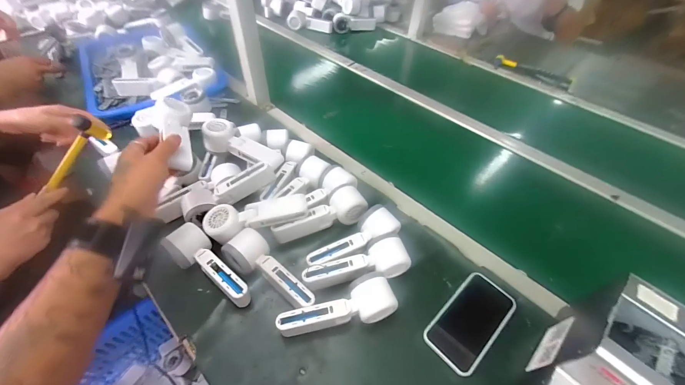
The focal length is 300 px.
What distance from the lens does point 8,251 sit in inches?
16.51

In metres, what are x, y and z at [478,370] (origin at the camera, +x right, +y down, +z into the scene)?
(0.179, 0.234, 0.389)

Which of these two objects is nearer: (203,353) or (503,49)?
(203,353)

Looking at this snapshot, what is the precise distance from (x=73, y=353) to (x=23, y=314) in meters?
0.056

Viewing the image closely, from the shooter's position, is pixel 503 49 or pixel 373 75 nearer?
pixel 373 75

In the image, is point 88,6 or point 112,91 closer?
point 112,91

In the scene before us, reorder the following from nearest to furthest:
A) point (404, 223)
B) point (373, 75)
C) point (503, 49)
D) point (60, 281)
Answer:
1. point (60, 281)
2. point (404, 223)
3. point (373, 75)
4. point (503, 49)

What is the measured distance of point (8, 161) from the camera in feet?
3.177

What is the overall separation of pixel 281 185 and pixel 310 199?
68 millimetres

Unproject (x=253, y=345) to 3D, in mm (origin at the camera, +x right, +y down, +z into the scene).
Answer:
(-122, 210, 407)

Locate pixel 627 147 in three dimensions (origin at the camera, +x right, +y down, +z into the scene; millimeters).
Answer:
(1351, -214, 1401)

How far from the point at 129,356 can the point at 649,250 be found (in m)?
1.366

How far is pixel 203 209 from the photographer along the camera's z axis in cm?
50.4

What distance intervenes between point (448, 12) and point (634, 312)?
114.8 cm

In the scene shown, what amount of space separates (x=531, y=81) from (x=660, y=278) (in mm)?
629

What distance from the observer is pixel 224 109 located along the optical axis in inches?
30.03

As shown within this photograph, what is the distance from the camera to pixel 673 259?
670 millimetres

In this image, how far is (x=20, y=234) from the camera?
0.429m

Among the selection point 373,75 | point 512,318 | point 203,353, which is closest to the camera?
point 203,353

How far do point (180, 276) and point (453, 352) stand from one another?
16.73 inches

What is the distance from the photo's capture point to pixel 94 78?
30.04 inches

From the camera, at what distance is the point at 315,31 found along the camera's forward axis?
3.603 feet

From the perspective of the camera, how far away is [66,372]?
0.901 feet
